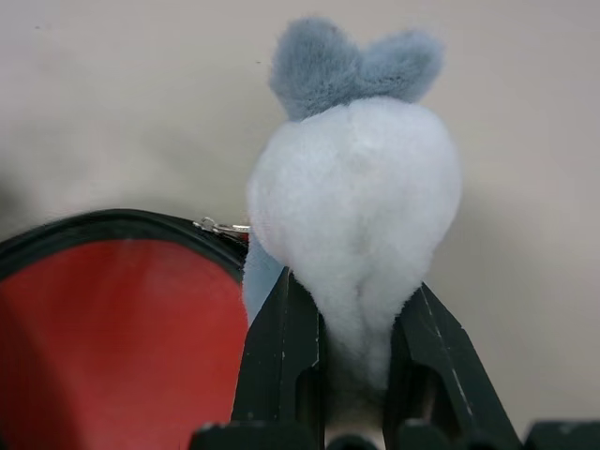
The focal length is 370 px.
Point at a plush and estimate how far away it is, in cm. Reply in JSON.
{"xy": [352, 192], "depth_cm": 6.2}
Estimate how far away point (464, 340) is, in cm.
6.0
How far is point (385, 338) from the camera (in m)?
0.06
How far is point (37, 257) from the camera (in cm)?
16.6
